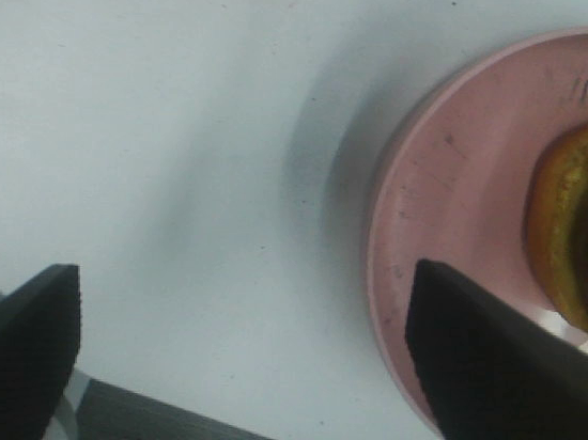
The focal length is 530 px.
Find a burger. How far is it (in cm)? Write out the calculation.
Pixel: (560, 237)
Endpoints: (555, 140), (555, 310)
Apparent size = 310 - 140 = 170 px
True size ≈ 8.1 cm
Distance = focal length × true size / apparent size = 530 × 8.1 / 170 = 25.3 cm
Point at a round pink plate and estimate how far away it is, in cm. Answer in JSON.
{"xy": [438, 237], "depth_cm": 26.1}
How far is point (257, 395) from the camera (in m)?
0.26
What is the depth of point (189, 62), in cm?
23.7
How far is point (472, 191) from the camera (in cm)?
26.2
